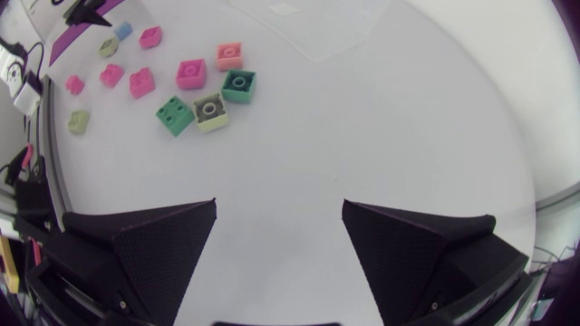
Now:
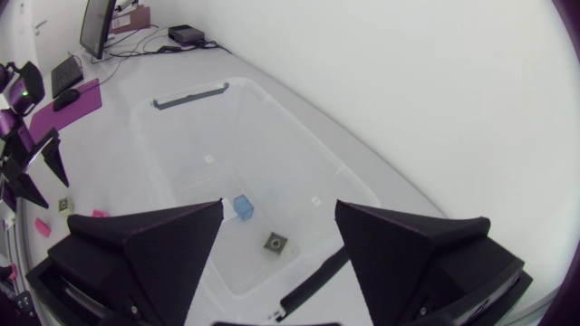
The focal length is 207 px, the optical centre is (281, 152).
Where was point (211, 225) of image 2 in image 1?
on the gripper
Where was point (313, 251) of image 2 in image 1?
[373, 38]
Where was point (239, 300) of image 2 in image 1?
[315, 64]
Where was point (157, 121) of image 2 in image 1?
out of view
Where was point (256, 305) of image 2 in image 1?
[333, 69]
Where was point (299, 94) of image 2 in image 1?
out of view
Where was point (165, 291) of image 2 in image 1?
on the gripper
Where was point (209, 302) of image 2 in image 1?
[283, 67]
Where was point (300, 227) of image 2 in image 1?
[356, 22]
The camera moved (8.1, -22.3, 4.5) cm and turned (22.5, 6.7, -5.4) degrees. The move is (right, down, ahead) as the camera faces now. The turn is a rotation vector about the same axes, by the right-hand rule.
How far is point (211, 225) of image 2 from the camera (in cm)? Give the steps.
Same point in image 1: it moves with the camera, so can't triangulate
Depth ≈ 8.8 cm
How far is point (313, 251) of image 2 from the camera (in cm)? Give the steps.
Same point in image 1: (373, 38)
Lens distortion: too large to triangulate
Depth ≈ 32.1 cm
